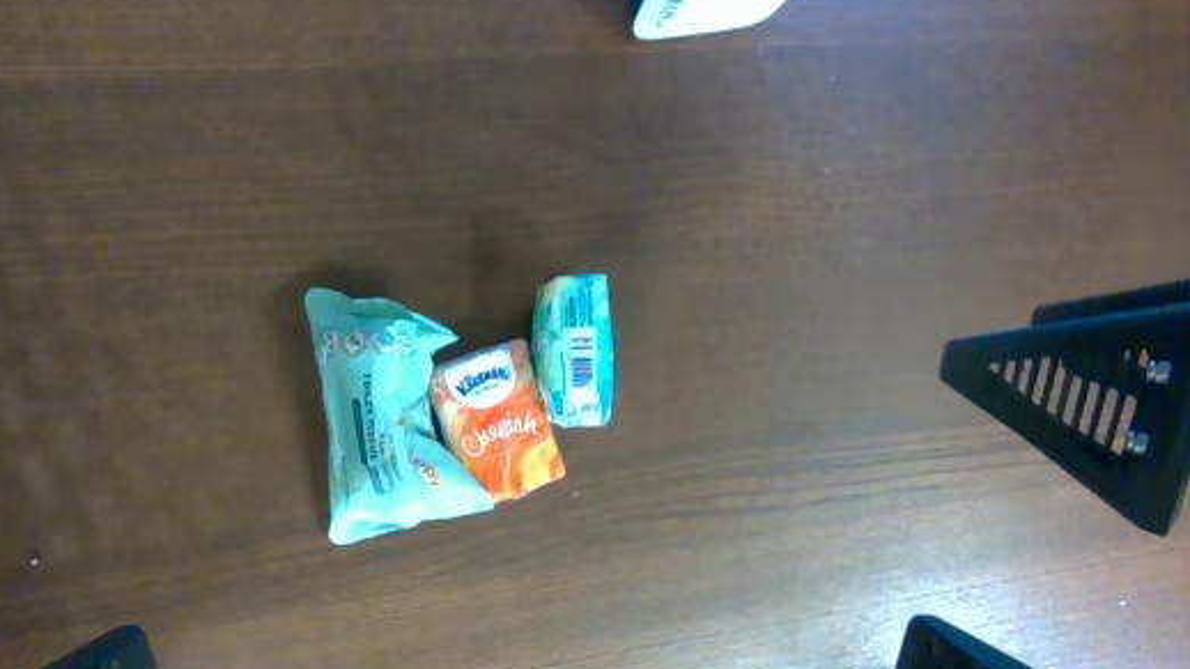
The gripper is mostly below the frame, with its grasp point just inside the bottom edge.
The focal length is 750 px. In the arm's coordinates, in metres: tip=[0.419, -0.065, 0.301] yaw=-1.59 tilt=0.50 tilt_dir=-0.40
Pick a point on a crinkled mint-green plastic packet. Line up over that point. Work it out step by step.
Crinkled mint-green plastic packet: pixel (405, 486)
Where the gripper would land: (419, 471)
Error right in the picture: about -0.006 m
Error up in the picture: about -0.006 m
Picture right, in the arm's axes = (cos(yaw), sin(yaw)) = (cos(-1.59), sin(-1.59)) = (-0.019, -1.000)
Picture up, in the arm's axes = (-sin(yaw), cos(yaw)) = (1.000, -0.019)
Move = error right * picture right + error up * picture up = -0.006 * (-0.019, -1.000) + (-0.006) * (1.000, -0.019) = (-0.006, 0.006) m
Goal = tip + move = (0.419, -0.065) + (-0.006, 0.006) = (0.413, -0.059) m
Distance to move = sqrt((-0.006)^2 + 0.006^2) = 0.008 m
Lined up to begin with (within 0.02 m)? 0.008 < 0.02, so yes
